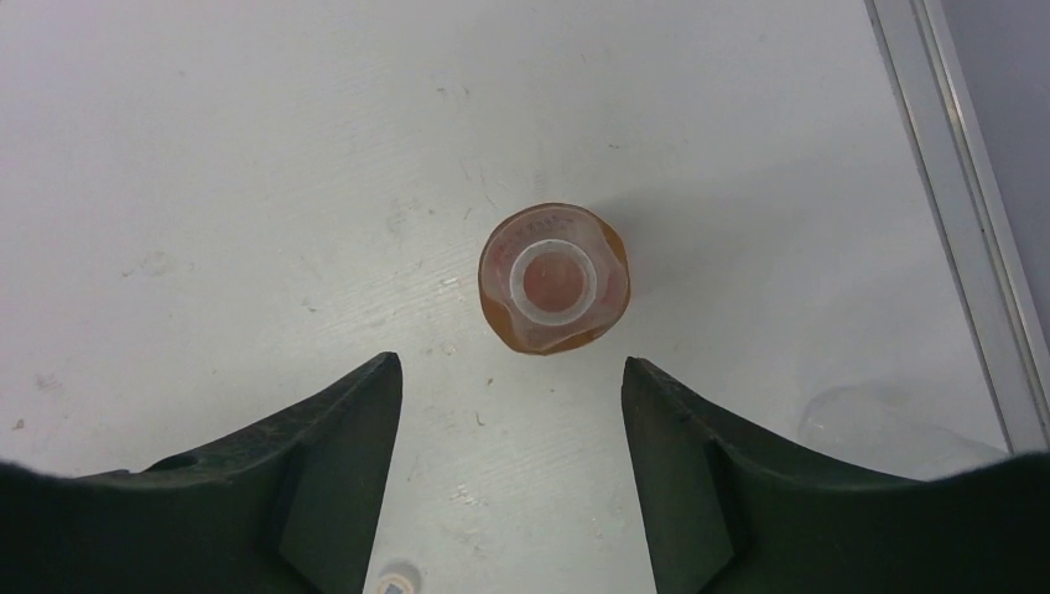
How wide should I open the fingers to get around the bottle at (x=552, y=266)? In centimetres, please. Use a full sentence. The estimated width of the bottle at (x=552, y=266) is 6.1 centimeters.
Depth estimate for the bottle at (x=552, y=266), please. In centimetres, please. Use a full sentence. The distance from the camera to the bottle at (x=552, y=266) is 19.1 centimeters.
